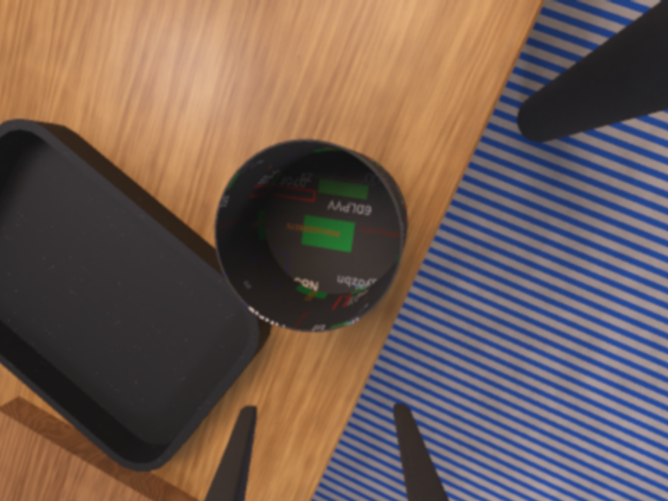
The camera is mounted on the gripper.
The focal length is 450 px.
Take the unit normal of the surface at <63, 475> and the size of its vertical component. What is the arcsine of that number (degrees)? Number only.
90
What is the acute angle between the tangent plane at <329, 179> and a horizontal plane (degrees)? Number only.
0
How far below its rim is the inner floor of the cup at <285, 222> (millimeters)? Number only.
70
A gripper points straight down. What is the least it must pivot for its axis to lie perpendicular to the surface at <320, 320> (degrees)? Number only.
90
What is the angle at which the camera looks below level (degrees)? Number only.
76
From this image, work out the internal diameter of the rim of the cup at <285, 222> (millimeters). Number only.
88
